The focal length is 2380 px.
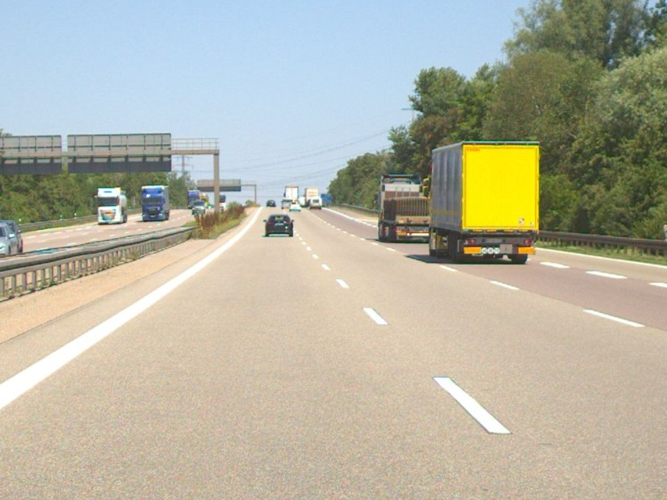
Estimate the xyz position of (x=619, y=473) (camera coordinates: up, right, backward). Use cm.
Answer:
(-135, 174, -1452)

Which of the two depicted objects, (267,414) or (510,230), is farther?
(510,230)

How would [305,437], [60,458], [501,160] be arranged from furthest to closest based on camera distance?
[501,160]
[305,437]
[60,458]

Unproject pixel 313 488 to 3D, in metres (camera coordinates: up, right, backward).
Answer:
(-1.36, -0.12, -13.67)

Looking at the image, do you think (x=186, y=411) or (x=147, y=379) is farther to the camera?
(x=147, y=379)

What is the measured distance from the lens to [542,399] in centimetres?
2049

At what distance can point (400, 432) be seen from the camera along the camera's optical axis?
17155 millimetres

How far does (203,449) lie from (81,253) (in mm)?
37780

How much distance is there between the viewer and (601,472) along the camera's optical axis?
14.5 meters

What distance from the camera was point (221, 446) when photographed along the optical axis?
1592 centimetres

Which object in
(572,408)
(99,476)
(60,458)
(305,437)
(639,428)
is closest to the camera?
(99,476)

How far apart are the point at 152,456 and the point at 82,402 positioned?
169 inches

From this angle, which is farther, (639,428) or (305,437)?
(639,428)

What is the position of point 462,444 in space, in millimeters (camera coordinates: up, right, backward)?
(-1313, 874, -16169)

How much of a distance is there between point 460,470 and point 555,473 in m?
0.58

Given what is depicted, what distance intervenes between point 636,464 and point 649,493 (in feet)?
4.88

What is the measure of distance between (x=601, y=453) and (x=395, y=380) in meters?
6.74

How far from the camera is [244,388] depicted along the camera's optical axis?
2138 centimetres

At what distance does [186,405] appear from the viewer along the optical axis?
19517mm

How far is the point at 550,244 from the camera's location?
77.9 metres

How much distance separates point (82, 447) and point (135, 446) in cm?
36

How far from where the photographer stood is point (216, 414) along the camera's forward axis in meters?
18.5

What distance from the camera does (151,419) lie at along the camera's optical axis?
58.7ft
